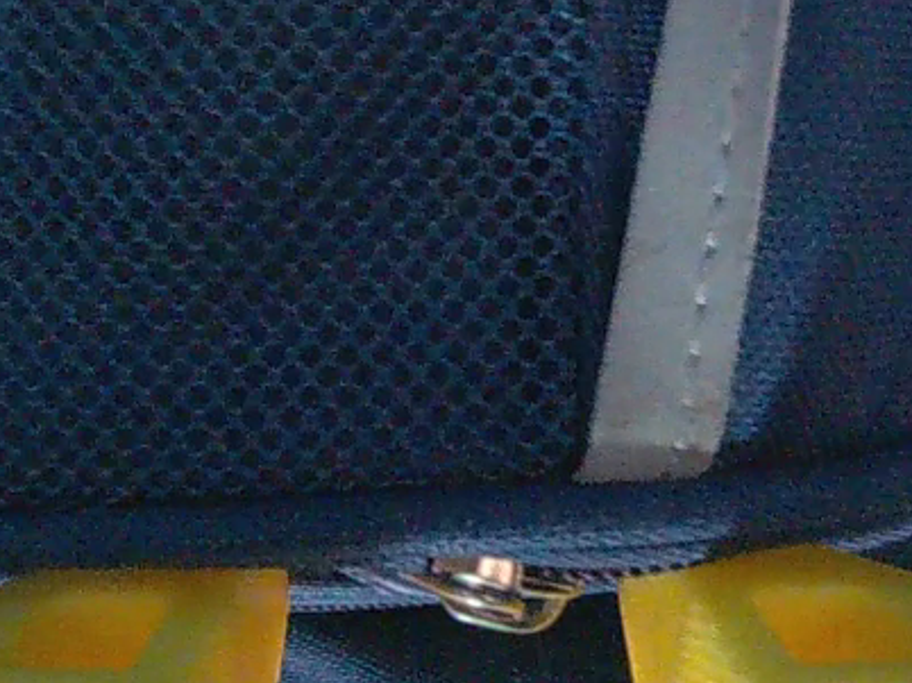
**Would swinging the camera right bring the bag at (266,87) closer to the middle of the image?**
No

**If arms enter from the left and right edges of the photo and the nearer arm always does the grasp, should the right arm take the bag at (266,87)?**
No

